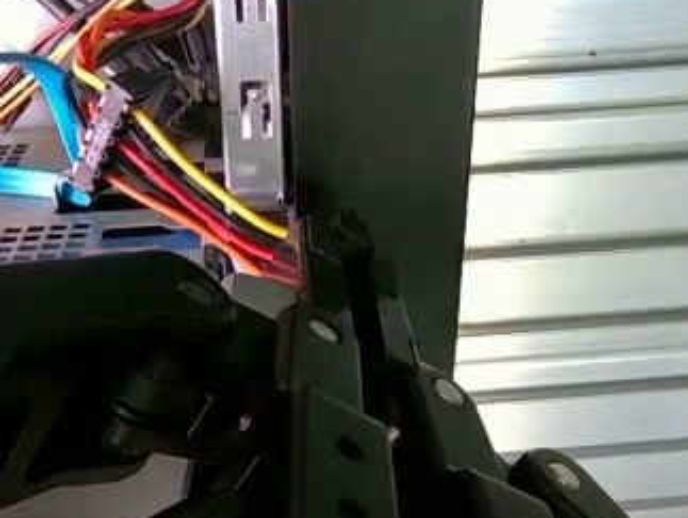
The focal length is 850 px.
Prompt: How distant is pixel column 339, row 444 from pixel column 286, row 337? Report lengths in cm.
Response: about 2.8 cm

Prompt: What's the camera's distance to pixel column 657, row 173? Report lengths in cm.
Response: about 37.7 cm

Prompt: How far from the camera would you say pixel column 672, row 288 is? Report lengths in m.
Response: about 0.404 m

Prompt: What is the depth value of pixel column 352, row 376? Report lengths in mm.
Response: about 119 mm

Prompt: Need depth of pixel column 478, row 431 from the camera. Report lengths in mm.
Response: about 121 mm

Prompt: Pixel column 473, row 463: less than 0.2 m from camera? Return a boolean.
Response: true

